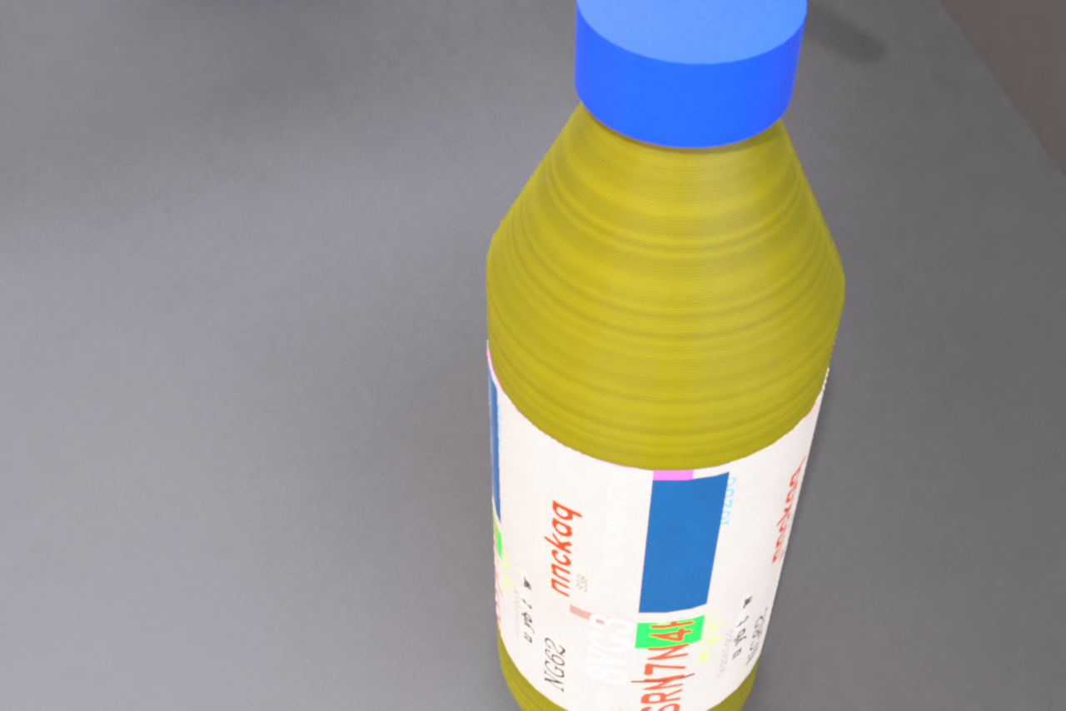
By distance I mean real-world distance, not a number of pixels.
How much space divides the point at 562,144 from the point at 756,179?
29 mm

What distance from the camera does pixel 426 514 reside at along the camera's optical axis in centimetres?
31.7

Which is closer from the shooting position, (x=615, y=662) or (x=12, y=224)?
(x=615, y=662)

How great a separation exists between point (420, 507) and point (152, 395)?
0.078 meters

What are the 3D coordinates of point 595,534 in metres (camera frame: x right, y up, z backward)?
(0.010, -0.029, -0.221)

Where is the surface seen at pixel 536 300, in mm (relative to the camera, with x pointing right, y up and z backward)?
(1, 8, -198)

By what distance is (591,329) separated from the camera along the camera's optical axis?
0.633 feet

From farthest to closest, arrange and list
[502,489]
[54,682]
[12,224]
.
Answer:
1. [12,224]
2. [54,682]
3. [502,489]

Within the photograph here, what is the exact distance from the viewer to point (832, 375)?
0.347 m

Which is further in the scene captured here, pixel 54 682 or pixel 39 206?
pixel 39 206

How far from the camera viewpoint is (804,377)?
0.202m

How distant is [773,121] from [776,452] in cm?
5.6

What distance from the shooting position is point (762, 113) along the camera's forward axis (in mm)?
177

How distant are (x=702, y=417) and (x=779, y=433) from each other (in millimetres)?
18

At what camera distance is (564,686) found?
26.1 cm

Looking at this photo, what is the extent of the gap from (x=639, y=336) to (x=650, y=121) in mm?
32

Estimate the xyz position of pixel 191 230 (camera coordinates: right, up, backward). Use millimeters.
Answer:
(-97, 36, -385)

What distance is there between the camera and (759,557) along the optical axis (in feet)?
0.768

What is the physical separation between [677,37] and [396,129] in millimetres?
255

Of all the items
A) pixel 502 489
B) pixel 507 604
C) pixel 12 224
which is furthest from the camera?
pixel 12 224

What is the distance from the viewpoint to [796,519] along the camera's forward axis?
316 mm

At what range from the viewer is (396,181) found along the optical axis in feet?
1.312

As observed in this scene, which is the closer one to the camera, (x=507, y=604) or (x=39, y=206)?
(x=507, y=604)
